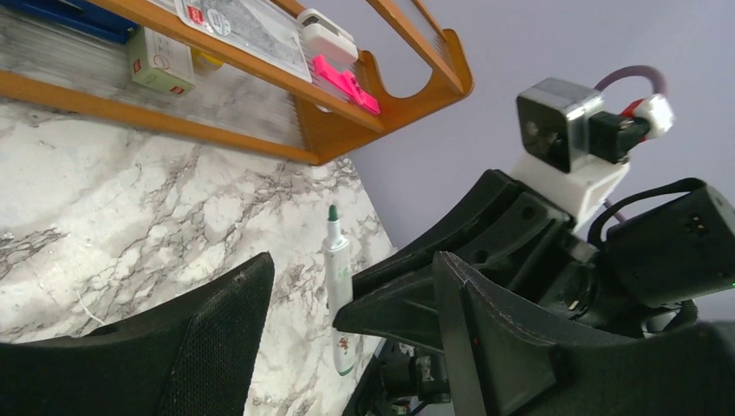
What's the camera's distance to the surface at column 265, row 118 in millimetres? No need to be exact. Use a full sentence.

Looking through the camera, the surface at column 265, row 118 is about 606 millimeters away.

what is distance of the surface at column 139, row 327 to the camera
Use millimetres. No need to be exact. Use a full sentence.

The z-distance from the camera to the surface at column 139, row 327 is 75 millimeters.

Determine whether the surface at column 328, row 254 is located at a distance greater than 200 millimeters from the camera. Yes or no?

No.

